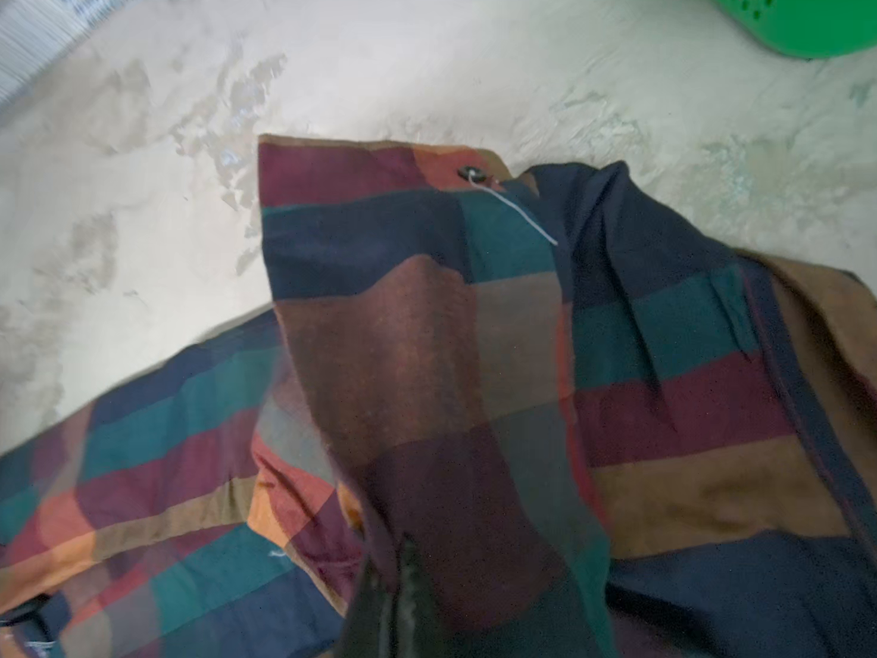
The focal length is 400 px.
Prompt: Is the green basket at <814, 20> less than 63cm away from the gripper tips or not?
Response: yep

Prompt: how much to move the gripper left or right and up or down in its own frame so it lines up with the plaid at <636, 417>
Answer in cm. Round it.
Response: right 11cm; down 2cm

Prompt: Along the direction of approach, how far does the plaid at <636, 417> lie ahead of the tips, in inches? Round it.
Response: about 3in

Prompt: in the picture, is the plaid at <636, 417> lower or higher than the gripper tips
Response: higher

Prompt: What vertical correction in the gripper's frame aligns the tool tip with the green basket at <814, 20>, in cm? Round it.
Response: up 12cm

